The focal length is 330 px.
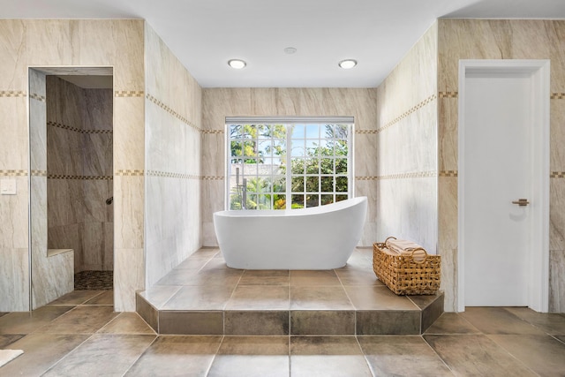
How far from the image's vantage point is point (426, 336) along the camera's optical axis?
2217 millimetres

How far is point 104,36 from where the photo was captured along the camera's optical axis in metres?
2.62

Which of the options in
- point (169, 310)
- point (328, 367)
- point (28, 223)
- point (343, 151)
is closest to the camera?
point (328, 367)

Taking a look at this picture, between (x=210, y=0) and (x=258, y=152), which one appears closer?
(x=210, y=0)

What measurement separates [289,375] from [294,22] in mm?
2520

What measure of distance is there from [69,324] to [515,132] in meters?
3.78

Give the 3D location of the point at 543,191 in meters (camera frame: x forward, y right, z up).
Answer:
(2.62, 2.09, -0.02)

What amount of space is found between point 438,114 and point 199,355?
2457 mm

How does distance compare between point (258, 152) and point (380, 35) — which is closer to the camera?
point (380, 35)

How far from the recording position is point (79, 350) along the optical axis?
6.64 feet

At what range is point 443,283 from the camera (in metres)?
2.63

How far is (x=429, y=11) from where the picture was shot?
250 cm

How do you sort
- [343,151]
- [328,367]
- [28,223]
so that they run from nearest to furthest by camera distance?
[328,367], [28,223], [343,151]

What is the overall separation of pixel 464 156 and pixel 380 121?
1.82 meters

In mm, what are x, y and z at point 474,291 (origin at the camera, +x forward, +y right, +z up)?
(2715, 1592, -857)

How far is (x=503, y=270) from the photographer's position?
2.69 meters

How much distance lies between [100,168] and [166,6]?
2.37m

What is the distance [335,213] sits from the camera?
3.12 m

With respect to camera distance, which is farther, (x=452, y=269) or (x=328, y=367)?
(x=452, y=269)

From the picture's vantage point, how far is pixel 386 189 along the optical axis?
13.5 ft

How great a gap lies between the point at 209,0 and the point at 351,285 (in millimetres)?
2477

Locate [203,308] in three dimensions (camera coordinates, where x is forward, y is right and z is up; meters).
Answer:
(2.29, -0.55, -0.84)

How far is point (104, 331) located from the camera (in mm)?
2285
